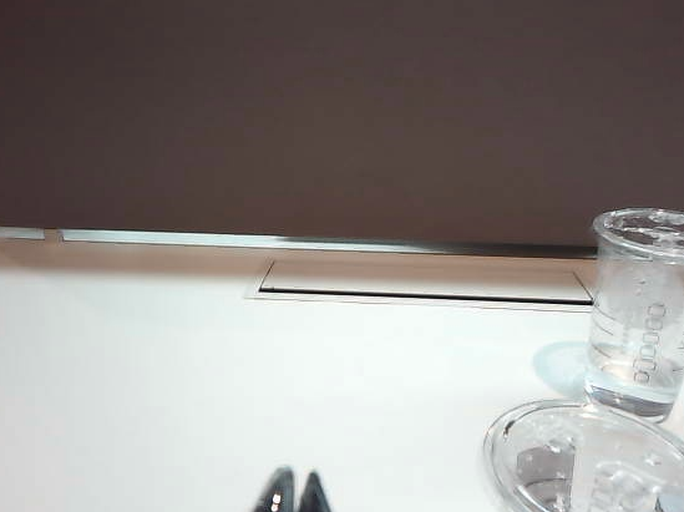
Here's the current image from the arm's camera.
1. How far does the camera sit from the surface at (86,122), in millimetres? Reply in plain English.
The range from the camera to the surface at (86,122) is 719 mm.
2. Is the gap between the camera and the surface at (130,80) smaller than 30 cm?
no
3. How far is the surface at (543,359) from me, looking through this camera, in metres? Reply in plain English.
The z-distance from the camera to the surface at (543,359) is 0.521 m.
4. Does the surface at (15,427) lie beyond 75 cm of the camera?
no
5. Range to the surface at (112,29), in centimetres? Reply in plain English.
From the viewpoint of this photo, the surface at (112,29) is 66.4 cm away.
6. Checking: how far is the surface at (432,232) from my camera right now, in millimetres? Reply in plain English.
The camera is separated from the surface at (432,232) by 738 mm.
